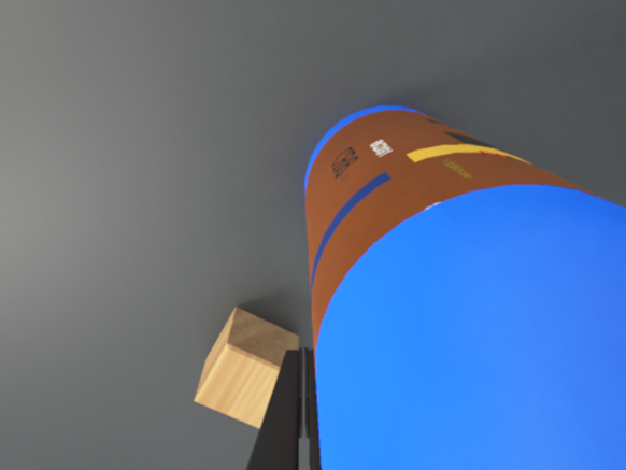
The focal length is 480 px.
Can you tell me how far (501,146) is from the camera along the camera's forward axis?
20.6 centimetres

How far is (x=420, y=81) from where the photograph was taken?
0.643ft

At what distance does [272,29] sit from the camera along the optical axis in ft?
0.615

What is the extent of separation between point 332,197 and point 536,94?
122mm

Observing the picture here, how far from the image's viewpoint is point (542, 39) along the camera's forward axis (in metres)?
0.192

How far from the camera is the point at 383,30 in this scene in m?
0.189

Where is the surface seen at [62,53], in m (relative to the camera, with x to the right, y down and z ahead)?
(-0.097, -0.070, 0.187)

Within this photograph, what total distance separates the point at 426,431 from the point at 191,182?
0.567 feet

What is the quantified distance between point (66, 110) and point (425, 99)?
0.477ft

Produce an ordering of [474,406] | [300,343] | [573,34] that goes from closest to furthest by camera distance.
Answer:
[474,406]
[573,34]
[300,343]

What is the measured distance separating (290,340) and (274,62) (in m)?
0.122

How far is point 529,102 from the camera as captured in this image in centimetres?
20.0

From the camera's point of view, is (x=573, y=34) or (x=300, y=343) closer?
(x=573, y=34)

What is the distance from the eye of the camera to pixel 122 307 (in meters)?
0.226

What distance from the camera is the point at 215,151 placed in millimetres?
203

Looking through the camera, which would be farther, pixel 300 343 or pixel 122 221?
pixel 300 343

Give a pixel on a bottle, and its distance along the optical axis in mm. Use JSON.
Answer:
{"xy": [489, 344], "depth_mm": 53}

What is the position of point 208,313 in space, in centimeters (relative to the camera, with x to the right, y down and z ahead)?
(-5.1, 3.8, 22.9)

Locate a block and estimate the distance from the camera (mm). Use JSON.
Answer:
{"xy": [244, 367], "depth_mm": 200}
